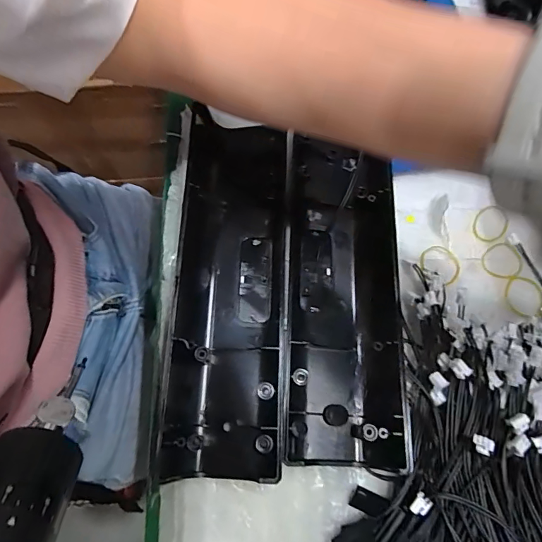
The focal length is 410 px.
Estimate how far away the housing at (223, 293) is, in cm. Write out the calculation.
Edges: (201, 106), (196, 477)
Actual size ≈ 24.7 cm
Size in the image = √((201 − 196)² + (477 − 106)²) = 371 px
Distance from the camera = focal length × actual size / size in the image = 410 × 24.7 / 371 = 27.3 cm
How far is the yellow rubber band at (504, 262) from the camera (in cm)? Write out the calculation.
Edges: (480, 260), (522, 261)
Actual size ≈ 3.1 cm
Size in the image = √((522 − 480)² + (261 − 260)²) = 42 px
Distance from the camera = focal length × actual size / size in the image = 410 × 3.1 / 42 = 30.3 cm
